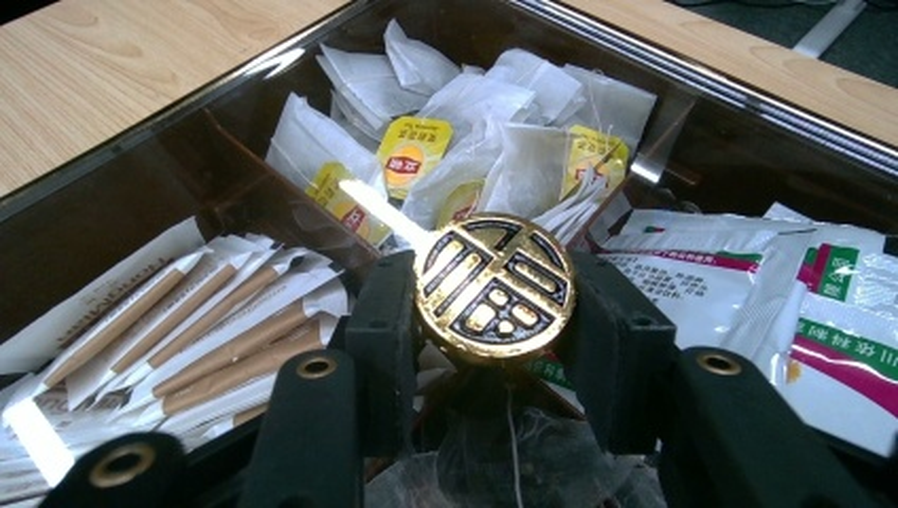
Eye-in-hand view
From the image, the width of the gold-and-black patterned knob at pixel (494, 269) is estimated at 3.0 centimeters.
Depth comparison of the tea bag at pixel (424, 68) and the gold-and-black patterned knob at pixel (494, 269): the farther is the tea bag.
